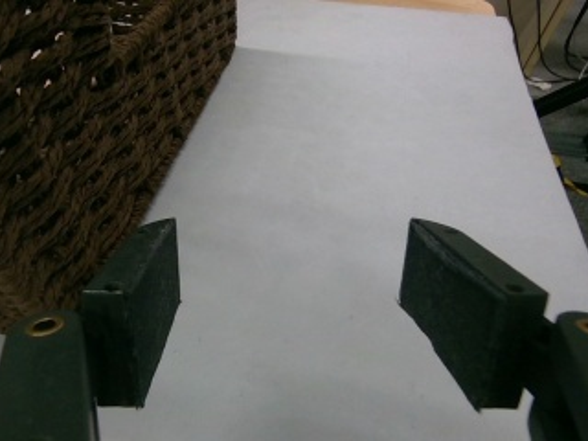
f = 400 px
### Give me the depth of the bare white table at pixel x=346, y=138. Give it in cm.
About 24.4 cm

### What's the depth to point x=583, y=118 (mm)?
About 1277 mm

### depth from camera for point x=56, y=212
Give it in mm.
About 129 mm

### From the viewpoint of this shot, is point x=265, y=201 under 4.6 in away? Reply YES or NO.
NO

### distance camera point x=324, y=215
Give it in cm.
About 20.4 cm

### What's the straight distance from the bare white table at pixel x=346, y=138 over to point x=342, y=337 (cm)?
About 12.6 cm

